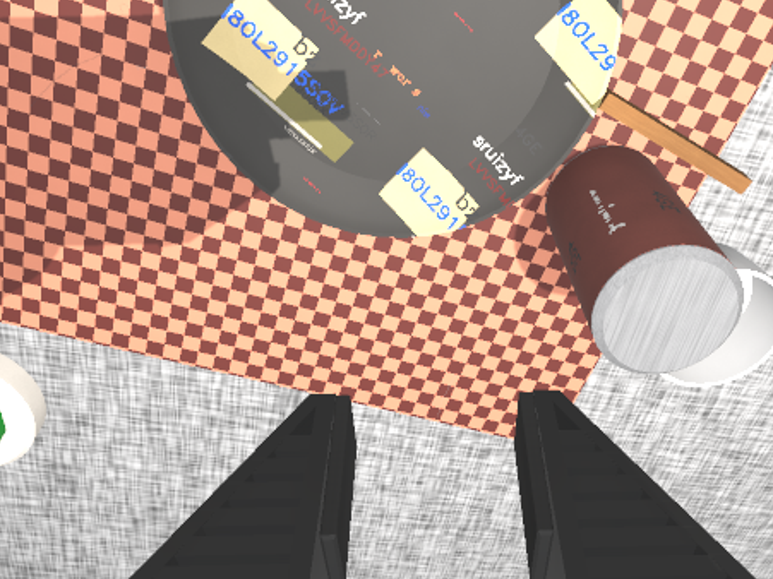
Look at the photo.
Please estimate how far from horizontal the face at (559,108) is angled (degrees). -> 27
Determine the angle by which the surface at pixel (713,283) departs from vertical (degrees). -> 90
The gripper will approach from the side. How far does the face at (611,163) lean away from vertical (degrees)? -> 0
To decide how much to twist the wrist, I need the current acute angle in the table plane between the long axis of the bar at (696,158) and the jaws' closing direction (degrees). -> 30
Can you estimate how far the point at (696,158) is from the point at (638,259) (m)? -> 0.12
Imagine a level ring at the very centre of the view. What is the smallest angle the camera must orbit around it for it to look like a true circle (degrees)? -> 31
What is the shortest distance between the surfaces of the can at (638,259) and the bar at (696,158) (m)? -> 0.01
